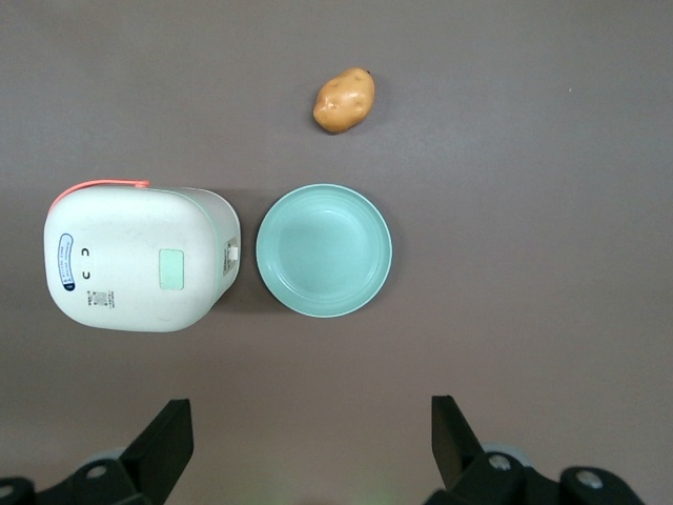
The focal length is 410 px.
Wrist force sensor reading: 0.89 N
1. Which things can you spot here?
I can see a potato, a turquoise plate, a white appliance with a reddish handle, and black gripper parts.
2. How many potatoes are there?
Just one.
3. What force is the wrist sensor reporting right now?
The wrist force sensor reads 0.89 N.
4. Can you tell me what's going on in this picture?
A white appliance with a reddish handle, a round turquoise plate and a potato sit on a plain grey-brown surface, with two black gripper parts reaching in from the bottom edge.
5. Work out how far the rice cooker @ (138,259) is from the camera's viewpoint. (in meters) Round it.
0.43
